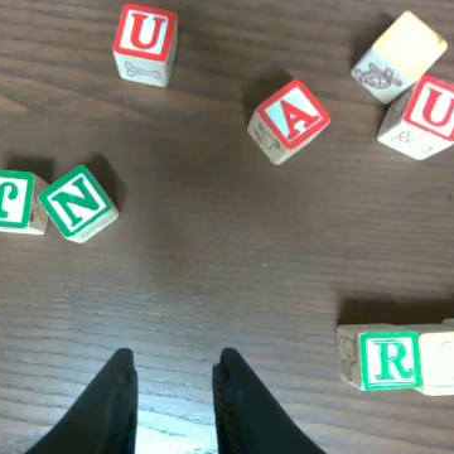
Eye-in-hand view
Counting pixel rows from the top of the image, which of the yellow block seen at (411,46) or the green-framed cube seen at (81,208) has the higher row index? -> the green-framed cube
If this image were projected onto a see-through screen, is the yellow block seen at (411,46) on the left or right for viewers behind the screen? -> left
Gripper's leading side when heading for the yellow block seen at (411,46), camera view: right or left? -> right
For someone behind the camera facing the same way, is the green-framed cube seen at (81,208) on their right-hand side? -> no
